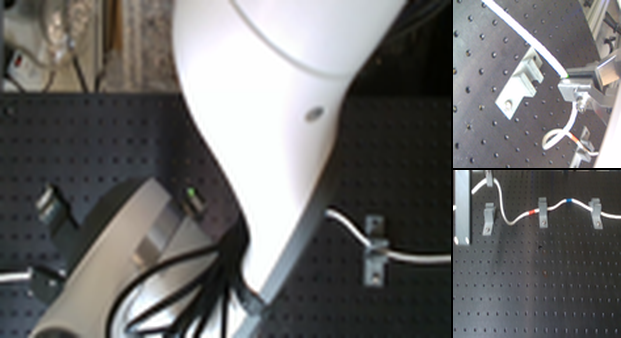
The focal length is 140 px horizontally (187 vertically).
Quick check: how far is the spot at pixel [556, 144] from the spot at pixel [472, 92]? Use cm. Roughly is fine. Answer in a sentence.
The spot at pixel [556, 144] and the spot at pixel [472, 92] are 17 cm apart.
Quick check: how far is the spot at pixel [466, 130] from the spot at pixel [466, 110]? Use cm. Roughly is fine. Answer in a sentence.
The spot at pixel [466, 130] and the spot at pixel [466, 110] are 2 cm apart.
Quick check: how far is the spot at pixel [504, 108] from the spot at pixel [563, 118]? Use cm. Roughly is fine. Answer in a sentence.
The spot at pixel [504, 108] and the spot at pixel [563, 118] are 13 cm apart.
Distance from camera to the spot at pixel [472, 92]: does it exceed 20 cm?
no
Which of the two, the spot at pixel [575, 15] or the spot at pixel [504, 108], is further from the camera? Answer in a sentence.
Looking at the spot at pixel [575, 15] and the spot at pixel [504, 108], the one further back is the spot at pixel [575, 15].
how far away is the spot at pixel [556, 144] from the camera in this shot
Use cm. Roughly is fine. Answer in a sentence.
The camera is separated from the spot at pixel [556, 144] by 25 cm.
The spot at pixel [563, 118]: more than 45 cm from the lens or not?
no
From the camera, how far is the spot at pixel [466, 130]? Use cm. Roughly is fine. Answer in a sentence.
From where the picture was taken, the spot at pixel [466, 130] is about 16 cm away.
